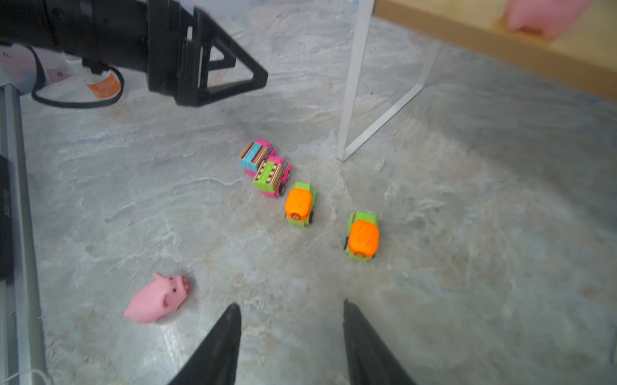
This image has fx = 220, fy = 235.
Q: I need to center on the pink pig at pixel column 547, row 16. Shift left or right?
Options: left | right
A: right
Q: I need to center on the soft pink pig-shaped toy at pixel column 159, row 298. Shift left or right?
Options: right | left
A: left
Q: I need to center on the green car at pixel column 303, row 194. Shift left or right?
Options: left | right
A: right
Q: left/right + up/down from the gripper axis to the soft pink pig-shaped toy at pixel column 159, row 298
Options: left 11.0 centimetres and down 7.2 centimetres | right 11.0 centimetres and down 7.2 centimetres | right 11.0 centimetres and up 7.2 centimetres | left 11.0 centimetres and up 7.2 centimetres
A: left 11.0 centimetres and down 7.2 centimetres
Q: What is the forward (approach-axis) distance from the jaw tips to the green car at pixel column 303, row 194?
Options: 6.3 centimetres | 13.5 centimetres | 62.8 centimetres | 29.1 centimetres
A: 13.5 centimetres
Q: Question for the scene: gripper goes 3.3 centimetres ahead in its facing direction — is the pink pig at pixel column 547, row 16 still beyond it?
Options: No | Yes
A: Yes
